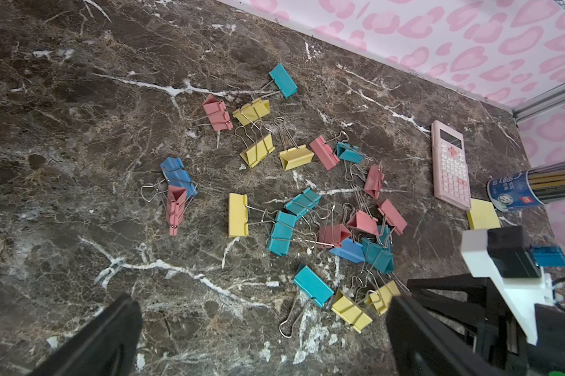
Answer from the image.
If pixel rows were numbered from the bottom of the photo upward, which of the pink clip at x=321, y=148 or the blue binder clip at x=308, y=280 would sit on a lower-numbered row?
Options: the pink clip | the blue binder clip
the blue binder clip
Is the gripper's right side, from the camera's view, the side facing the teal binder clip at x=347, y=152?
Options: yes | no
yes
